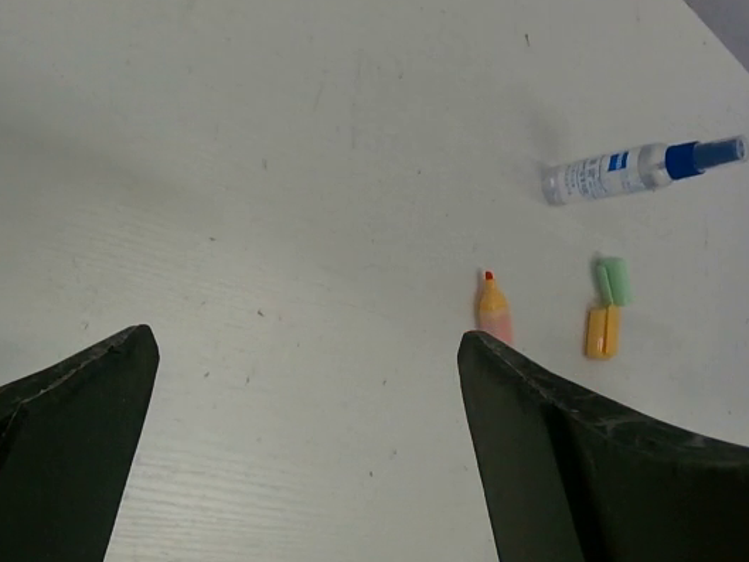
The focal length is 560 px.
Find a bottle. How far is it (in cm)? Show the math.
Pixel: (649, 167)
Edges: (641, 145), (648, 189)
Apparent span = √((648 − 641)² + (189 − 145)²) = 45 px
Physical span ≈ 3.0 cm
Depth = focal length × physical span ÷ apparent span = 560 × 3.0 ÷ 45 = 37.3 cm
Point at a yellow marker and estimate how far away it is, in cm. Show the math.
Pixel: (605, 319)
Edges: (600, 359), (604, 308)
Apparent span = √((604 − 600)² + (359 − 308)²) = 51 px
Physical span ≈ 4.1 cm
Depth = focal length × physical span ÷ apparent span = 560 × 4.1 ÷ 51 = 45.0 cm
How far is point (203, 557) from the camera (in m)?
0.277
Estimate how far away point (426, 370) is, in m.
0.360
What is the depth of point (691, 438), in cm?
7.8
